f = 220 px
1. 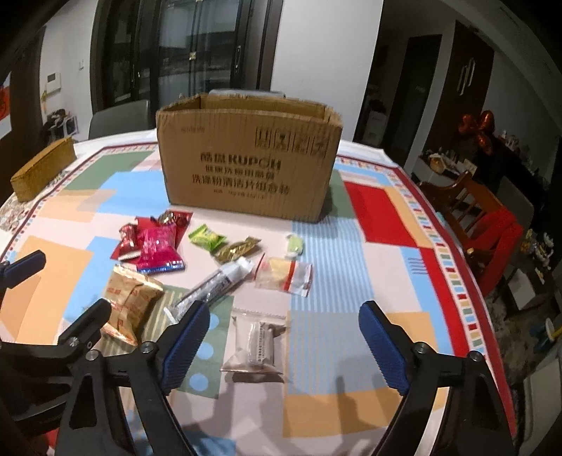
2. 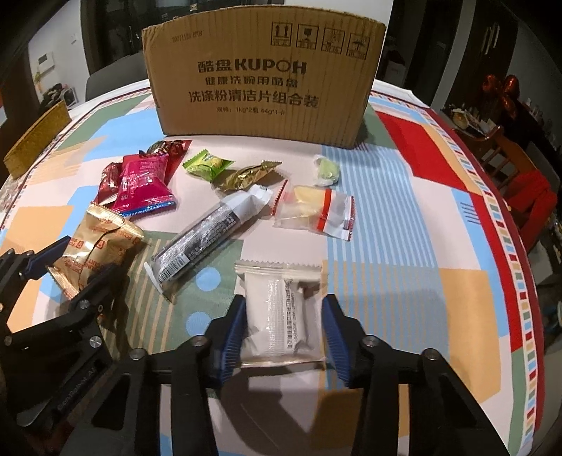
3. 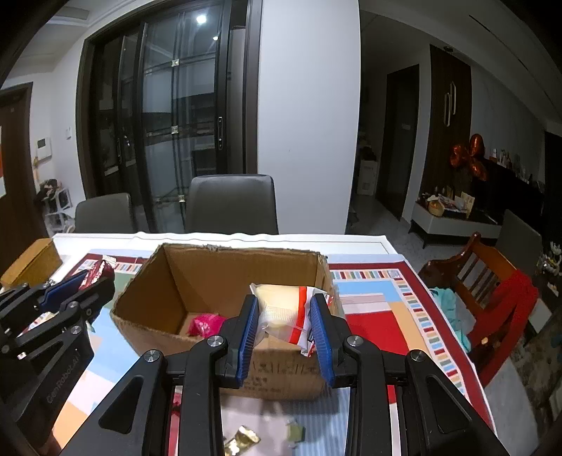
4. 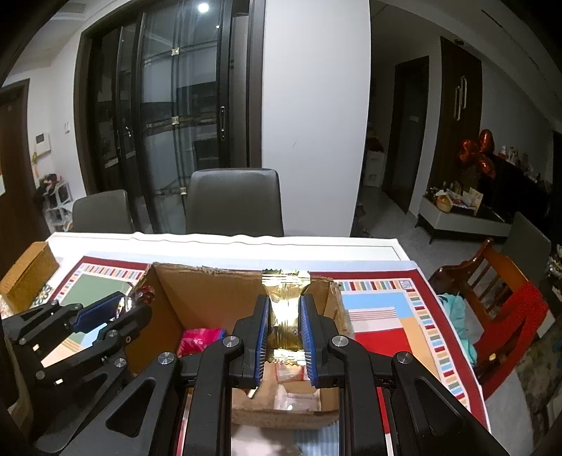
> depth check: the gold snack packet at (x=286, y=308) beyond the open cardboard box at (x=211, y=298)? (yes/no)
No.
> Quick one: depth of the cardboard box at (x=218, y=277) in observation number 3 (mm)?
303 mm.
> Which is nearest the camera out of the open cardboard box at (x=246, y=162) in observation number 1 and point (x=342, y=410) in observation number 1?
Point (x=342, y=410) in observation number 1.
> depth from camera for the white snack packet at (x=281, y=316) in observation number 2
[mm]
99 mm.
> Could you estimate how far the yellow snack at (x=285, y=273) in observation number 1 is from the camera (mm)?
231 mm.
